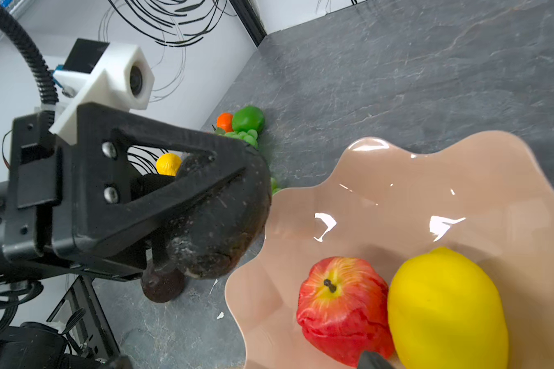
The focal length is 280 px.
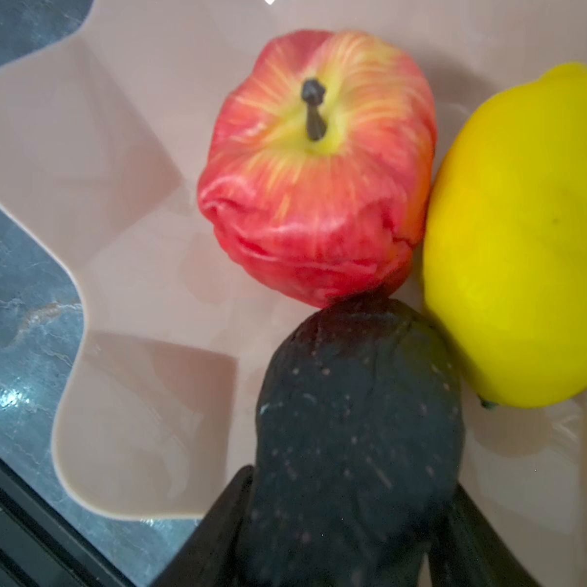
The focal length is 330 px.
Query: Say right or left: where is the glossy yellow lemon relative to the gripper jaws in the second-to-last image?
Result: right
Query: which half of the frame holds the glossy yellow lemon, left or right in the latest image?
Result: right
